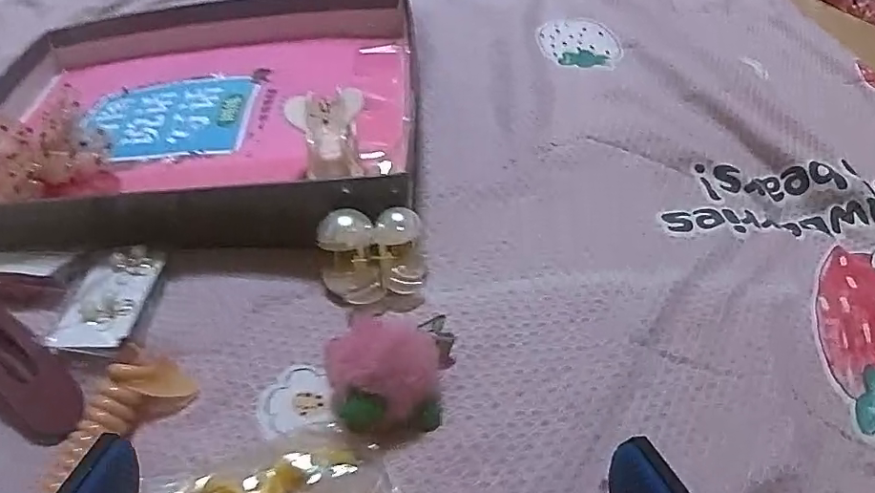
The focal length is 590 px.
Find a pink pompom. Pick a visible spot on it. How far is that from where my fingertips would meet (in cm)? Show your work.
Where the fingertips would meet: at (379, 442), depth ≈ 12.9 cm
Pink pompom: at (382, 357), depth ≈ 18.8 cm
Forward = object depth − fingertip depth = 18.8 − 12.9 = 5.9 cm
Right of the fingertips ≈ 0.1 cm
Down from the fingertips ≈ -1.2 cm
Distance = √(forward² + right² + down²) = √(5.9² + 0.1² + (-1.2)²) = 6.0 cm
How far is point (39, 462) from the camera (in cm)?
19.4
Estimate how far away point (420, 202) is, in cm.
27.8
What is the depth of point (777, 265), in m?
0.23
